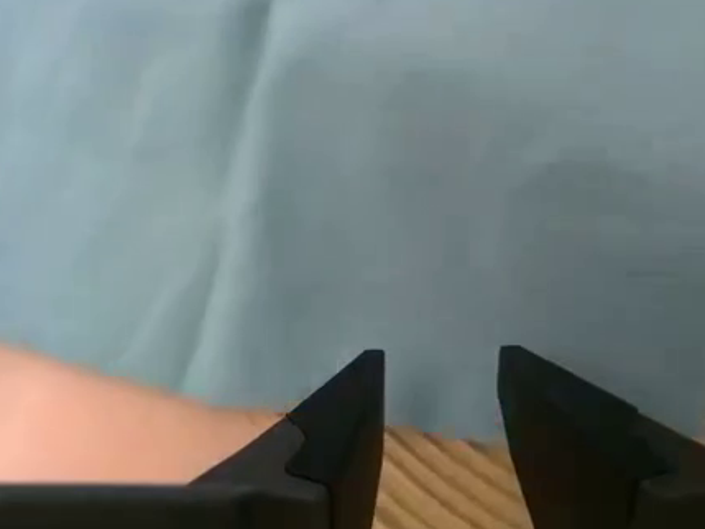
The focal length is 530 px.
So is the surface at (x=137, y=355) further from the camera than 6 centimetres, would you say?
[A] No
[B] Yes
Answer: [B] Yes
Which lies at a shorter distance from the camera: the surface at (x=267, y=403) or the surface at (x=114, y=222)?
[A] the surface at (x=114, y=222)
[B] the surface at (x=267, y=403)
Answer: [B] the surface at (x=267, y=403)
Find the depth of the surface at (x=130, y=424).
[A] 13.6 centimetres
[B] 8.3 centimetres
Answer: [A] 13.6 centimetres
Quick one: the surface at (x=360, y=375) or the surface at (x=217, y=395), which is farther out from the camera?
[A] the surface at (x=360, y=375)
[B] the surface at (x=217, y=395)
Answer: [B] the surface at (x=217, y=395)
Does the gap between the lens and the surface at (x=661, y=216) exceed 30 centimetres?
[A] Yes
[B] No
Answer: [B] No
